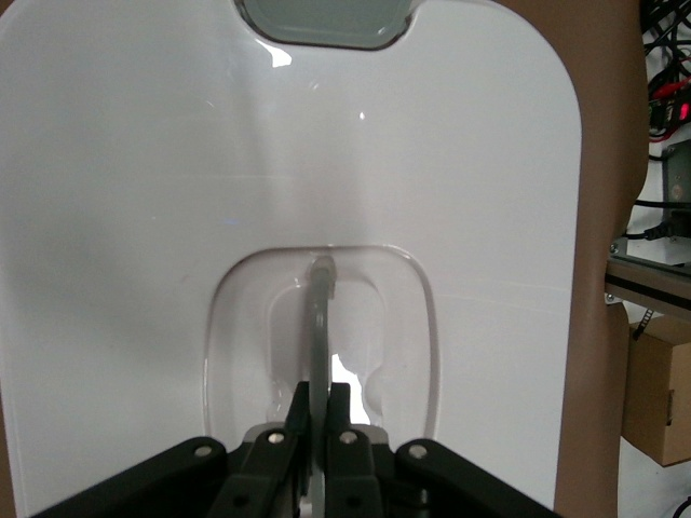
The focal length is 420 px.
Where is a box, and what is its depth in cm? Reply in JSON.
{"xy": [659, 380], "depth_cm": 49.6}
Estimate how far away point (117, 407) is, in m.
0.157
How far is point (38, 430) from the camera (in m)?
0.151
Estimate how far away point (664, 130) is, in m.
0.471
